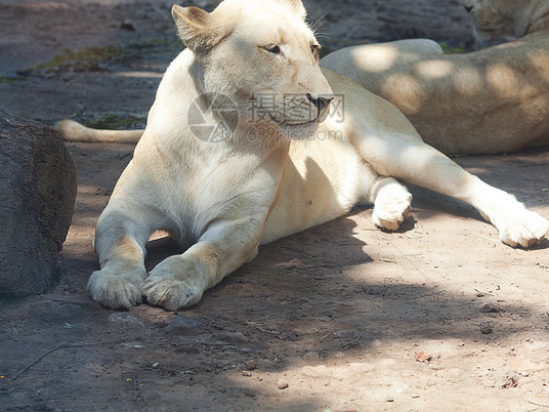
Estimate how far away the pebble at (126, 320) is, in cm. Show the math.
Opposite edges: (108, 319), (142, 321)
True span ~ 13.2 cm
Apparent span = sqrt((142 - 108)**2 + (321 - 319)**2) = 34 px
Focal length ~ 1870 px
Distance from the camera = focal length * true span / apparent span = 1870 * 13.2 / 34 = 726.0 cm
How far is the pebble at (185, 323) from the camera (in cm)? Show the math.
Opposite edges: (167, 324), (201, 324)
True span ~ 13.0 cm
Apparent span = 201 - 167 = 34 px
Distance from the camera = focal length * true span / apparent span = 1870 * 13.0 / 34 = 715.0 cm
